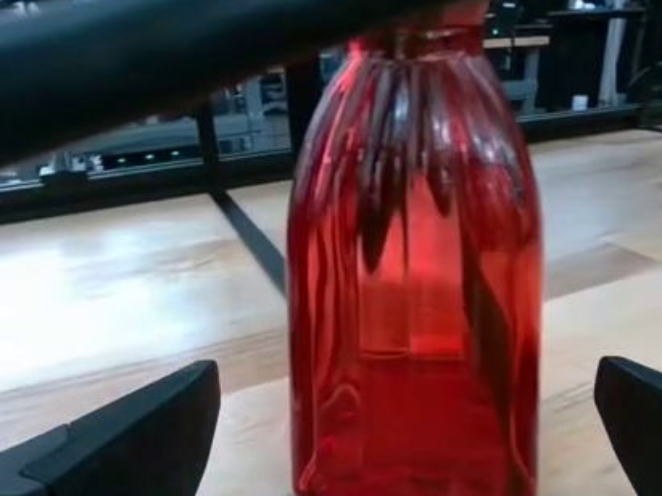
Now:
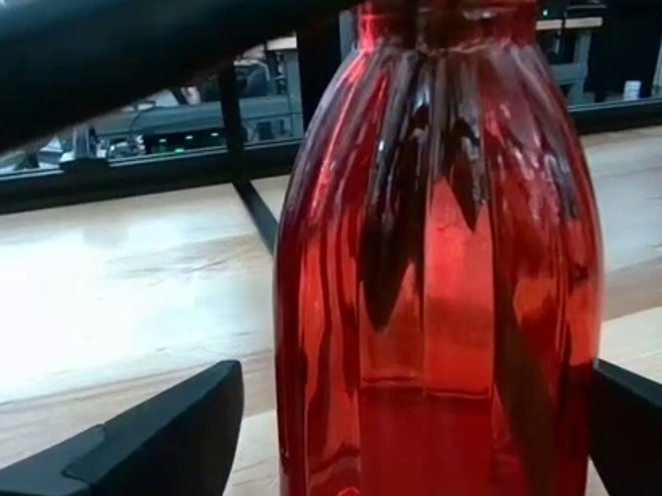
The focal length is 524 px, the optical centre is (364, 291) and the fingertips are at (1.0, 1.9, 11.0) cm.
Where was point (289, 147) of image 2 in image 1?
[262, 158]
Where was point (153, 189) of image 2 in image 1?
[133, 200]
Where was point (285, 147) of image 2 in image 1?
[259, 158]
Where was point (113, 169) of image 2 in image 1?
[93, 182]
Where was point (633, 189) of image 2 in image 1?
[580, 189]
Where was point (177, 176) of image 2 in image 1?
[156, 187]
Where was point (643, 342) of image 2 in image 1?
[591, 311]
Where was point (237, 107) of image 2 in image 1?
[211, 122]
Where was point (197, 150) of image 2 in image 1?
[173, 163]
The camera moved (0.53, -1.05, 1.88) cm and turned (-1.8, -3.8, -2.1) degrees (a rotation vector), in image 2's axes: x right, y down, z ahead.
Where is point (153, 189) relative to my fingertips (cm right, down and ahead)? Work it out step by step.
Same point in image 1: (133, 200)
Lens distortion: small, but there's too little parallax to triangulate reliably
Estimated depth: about 31.3 cm
Right of the camera = (x - centre x) * depth / focal length = (153 - 364) * 31.3 / 524 = -12.6 cm
Down from the camera = (y - centre y) * depth / focal length = (189 - 291) * 31.3 / 524 = -6.1 cm
From the fingertips = (right, down, depth) - fingertips = (-12.6, -6.1, 31.3) - (1.0, 1.9, 11.0) = (-13.6, -8.0, 20.3) cm
Would the fingertips close on that exact spot? no
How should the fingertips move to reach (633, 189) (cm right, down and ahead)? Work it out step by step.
Same point in image 1: (580, 189)
Lens distortion: small, but there's too little parallax to triangulate reliably
Estimated depth: about 28.1 cm
Right of the camera: about 14.6 cm
Down from the camera: about -5.5 cm
From the fingertips = (right, down, depth) - fingertips = (14.6, -5.5, 28.1) - (1.0, 1.9, 11.0) = (13.6, -7.4, 17.1) cm
Would the fingertips close on that exact spot? no
